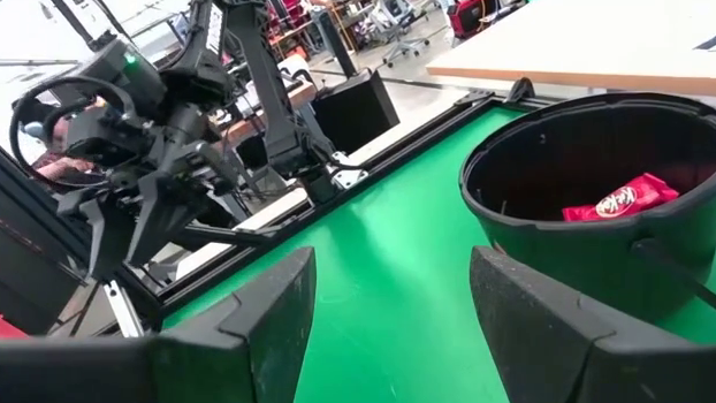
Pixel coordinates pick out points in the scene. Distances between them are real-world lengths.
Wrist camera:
From the spot at (348,223), how far is the spot at (175,180)? Answer in a sentence.
The 3D distance between the spot at (348,223) and the spot at (175,180) comes to 32.8 centimetres.
Please report the distance between the lens and the spot at (348,223). Answer in a sentence.
From the lens, the spot at (348,223) is about 61.8 centimetres away.
Camera-to-spot at (403,60) range? Answer in a sentence.
Judging by eye, the spot at (403,60) is 468.0 centimetres from the camera.
How much further from the camera does the spot at (362,84) appear to be than the spot at (455,302)? Answer in a sentence.
The difference in camera distance, the spot at (362,84) minus the spot at (455,302), is 220.1 centimetres.
What's the distance from my viewpoint to the spot at (660,71)? Answer in a sentence.
The camera sees the spot at (660,71) at a depth of 50.6 centimetres.
Checking: how far is the spot at (403,60) from the spot at (660,71)? Answer in a sentence.
Taking depth into account, the spot at (403,60) and the spot at (660,71) are 447.2 centimetres apart.
Estimate depth: the spot at (175,180). Answer in a sentence.
The spot at (175,180) sits 32.9 centimetres from the camera.
Camera distance of the spot at (693,351)? Answer in a sentence.
In this image, the depth of the spot at (693,351) is roughly 4.3 centimetres.
